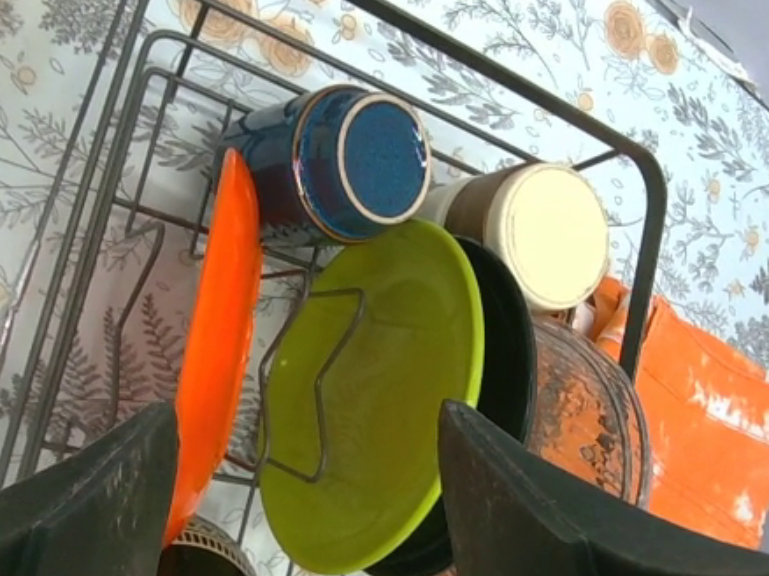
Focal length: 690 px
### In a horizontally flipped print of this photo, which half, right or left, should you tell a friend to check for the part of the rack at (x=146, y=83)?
right

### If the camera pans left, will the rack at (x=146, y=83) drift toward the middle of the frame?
yes

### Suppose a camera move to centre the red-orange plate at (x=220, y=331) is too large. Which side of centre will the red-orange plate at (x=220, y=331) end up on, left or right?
right

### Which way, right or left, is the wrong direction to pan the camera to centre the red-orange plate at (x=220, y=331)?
right

